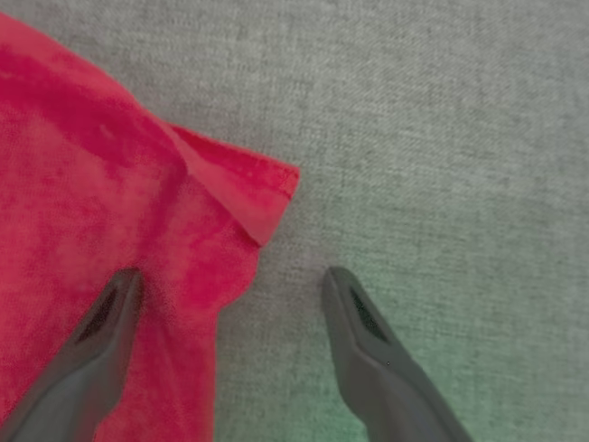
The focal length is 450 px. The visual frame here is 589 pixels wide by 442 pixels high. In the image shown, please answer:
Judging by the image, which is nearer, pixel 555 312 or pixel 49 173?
pixel 49 173

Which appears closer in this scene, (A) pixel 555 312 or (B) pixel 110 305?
(B) pixel 110 305

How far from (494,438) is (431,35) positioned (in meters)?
0.116

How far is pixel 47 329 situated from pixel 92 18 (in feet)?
0.284

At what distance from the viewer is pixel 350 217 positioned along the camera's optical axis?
5.11 inches

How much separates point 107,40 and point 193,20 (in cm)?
2.6

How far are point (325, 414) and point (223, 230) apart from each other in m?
0.058

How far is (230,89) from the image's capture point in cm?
12.6

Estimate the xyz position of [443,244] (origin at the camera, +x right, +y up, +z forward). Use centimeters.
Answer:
(4.1, -0.6, 13.6)

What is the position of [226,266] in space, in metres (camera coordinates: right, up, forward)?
(-0.016, -0.011, 0.104)

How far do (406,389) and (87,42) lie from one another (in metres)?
0.116

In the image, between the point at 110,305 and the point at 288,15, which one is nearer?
the point at 110,305

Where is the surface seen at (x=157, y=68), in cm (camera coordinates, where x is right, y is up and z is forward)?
(-3.8, 4.3, 12.2)

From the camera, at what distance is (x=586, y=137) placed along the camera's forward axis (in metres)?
0.150

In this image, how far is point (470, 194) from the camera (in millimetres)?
139

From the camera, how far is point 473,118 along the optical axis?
142 millimetres

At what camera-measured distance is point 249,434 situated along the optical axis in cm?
11.7

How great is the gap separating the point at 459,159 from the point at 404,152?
16 millimetres

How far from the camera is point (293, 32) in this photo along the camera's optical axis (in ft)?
0.434

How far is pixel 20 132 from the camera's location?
0.094 m

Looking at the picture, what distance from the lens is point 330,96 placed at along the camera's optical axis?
0.133m
